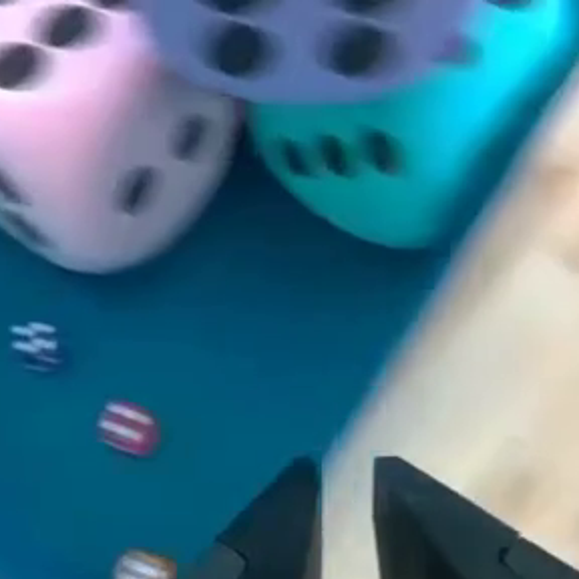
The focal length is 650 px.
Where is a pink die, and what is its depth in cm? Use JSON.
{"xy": [41, 107], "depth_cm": 17.2}
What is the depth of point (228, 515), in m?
0.213
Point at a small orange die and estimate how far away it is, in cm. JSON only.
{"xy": [143, 569], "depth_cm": 20.2}
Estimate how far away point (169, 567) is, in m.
0.204
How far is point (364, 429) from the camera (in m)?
0.228
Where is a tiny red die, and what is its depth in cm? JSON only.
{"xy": [125, 423], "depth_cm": 21.5}
